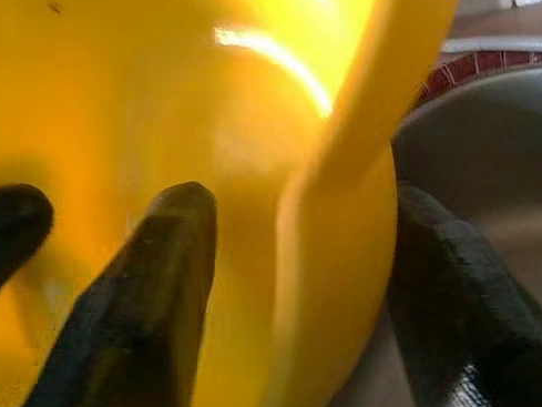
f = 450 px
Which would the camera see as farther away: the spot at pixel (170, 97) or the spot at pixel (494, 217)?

The spot at pixel (494, 217).

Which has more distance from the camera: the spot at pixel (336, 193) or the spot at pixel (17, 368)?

The spot at pixel (17, 368).

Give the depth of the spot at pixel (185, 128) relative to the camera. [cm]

13.3 centimeters.

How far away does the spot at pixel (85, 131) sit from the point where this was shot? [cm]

13.4 centimeters.

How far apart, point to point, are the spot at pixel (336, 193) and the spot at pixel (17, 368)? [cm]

11.3 centimeters.

